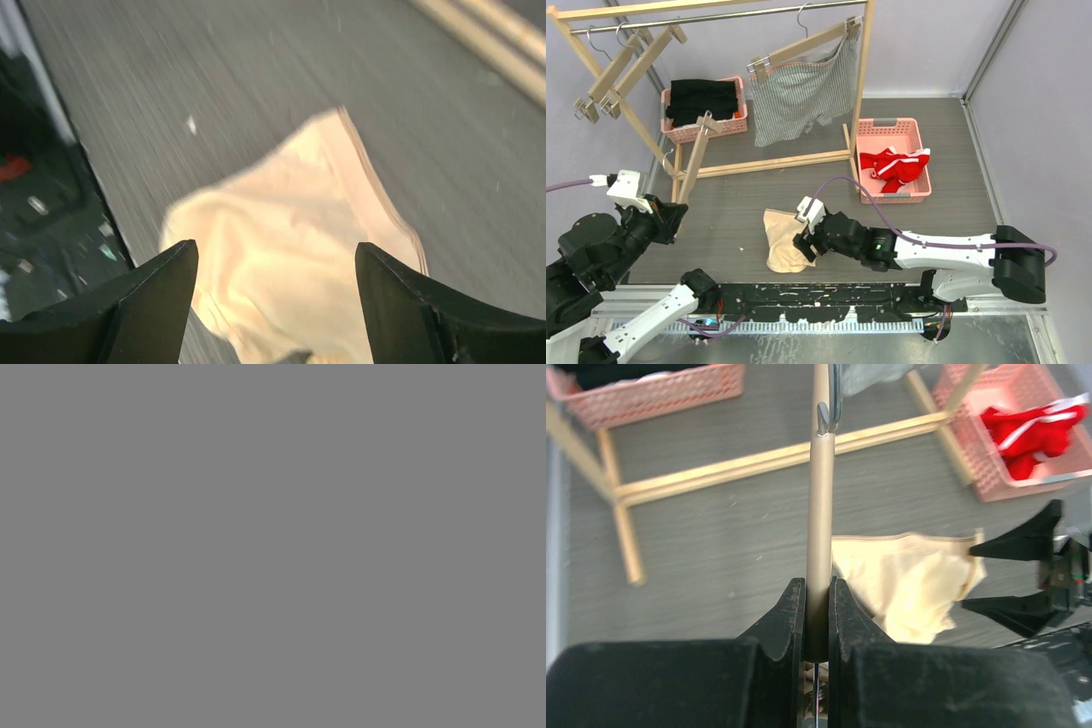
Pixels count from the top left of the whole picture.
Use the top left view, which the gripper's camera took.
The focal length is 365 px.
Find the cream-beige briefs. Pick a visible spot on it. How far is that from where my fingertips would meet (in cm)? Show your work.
Where the fingertips would meet: pixel (273, 250), depth ~ 14.9 cm
Cream-beige briefs: pixel (290, 244), depth ~ 26.9 cm
Ahead = object depth - fingertip depth = 26.9 - 14.9 = 12.0 cm
Right of the fingertips ~ 1.0 cm
Down from the fingertips ~ 1.0 cm
Distance = sqrt(ahead**2 + right**2 + down**2) = sqrt(12.0**2 + 1.0**2 + 1.0**2) = 12.1 cm
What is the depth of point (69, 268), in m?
0.305
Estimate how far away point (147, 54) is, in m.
0.380
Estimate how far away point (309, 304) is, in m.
0.256
